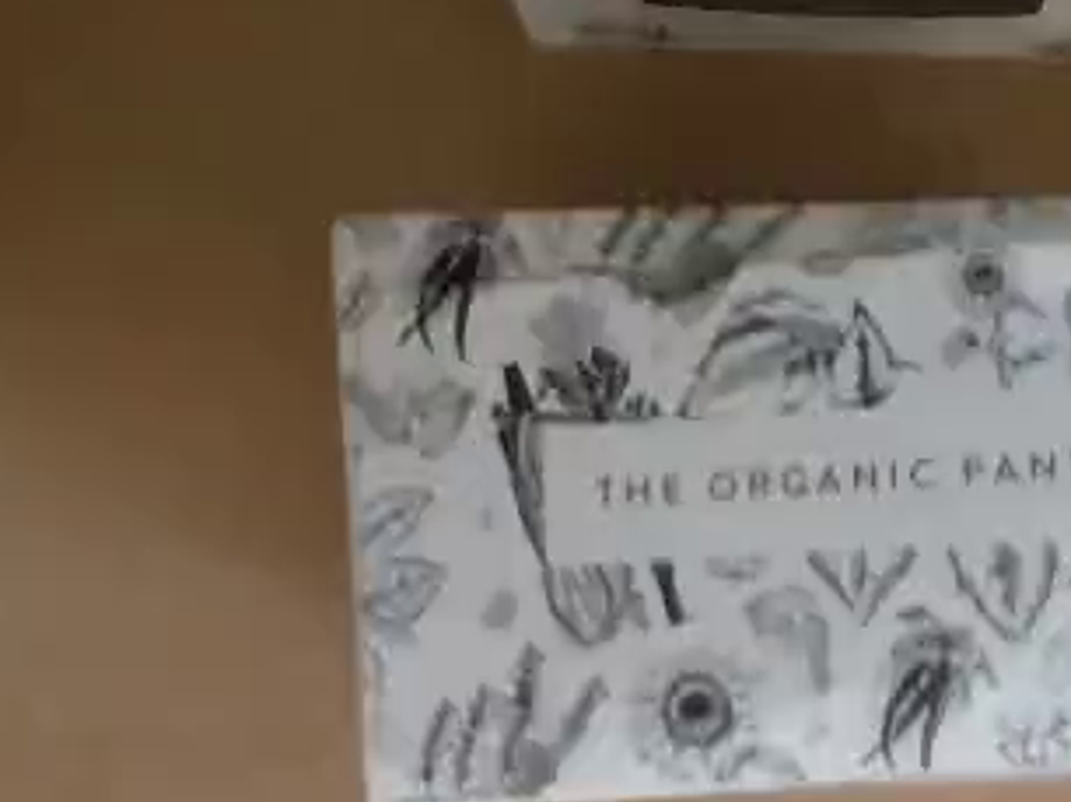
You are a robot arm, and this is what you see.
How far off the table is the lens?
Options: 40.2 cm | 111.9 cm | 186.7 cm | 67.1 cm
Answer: 40.2 cm
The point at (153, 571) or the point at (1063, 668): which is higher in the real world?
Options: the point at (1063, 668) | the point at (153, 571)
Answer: the point at (1063, 668)
